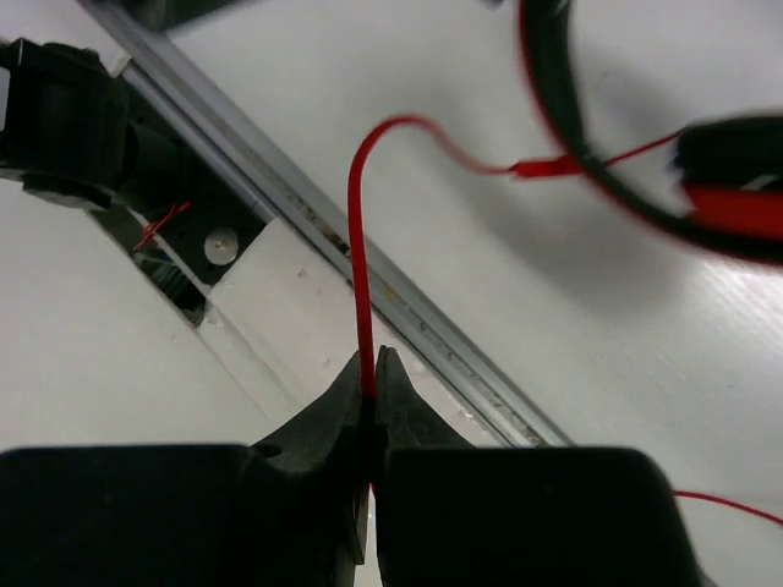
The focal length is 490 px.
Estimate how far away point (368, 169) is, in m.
0.356
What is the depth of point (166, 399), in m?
0.392
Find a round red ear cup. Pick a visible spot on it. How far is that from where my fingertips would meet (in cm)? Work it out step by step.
Where the fingertips would meet: pixel (377, 359), depth ≈ 14.9 cm
Round red ear cup: pixel (735, 210), depth ≈ 18.2 cm
Forward = object depth - fingertip depth = 18.2 - 14.9 = 3.3 cm
Right of the fingertips ≈ 13.6 cm
Down from the fingertips ≈ -5.2 cm
Total distance = √(forward² + right² + down²) = √(3.3² + 13.6² + (-5.2)²) = 14.9 cm
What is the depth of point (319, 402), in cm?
10.0
